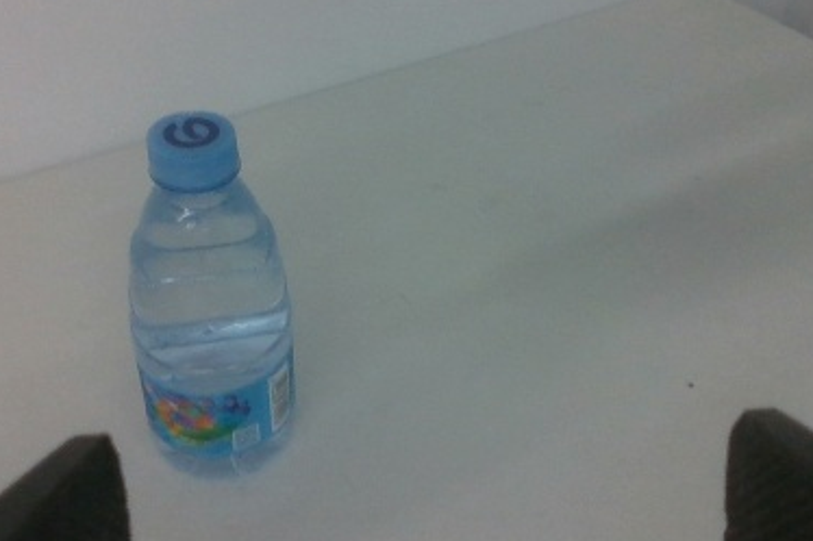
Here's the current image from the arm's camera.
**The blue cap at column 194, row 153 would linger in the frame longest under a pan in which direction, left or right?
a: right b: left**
b: left

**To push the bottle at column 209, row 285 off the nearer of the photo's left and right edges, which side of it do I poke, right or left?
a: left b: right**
b: right

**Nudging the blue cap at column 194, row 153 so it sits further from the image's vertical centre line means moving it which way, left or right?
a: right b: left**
b: left

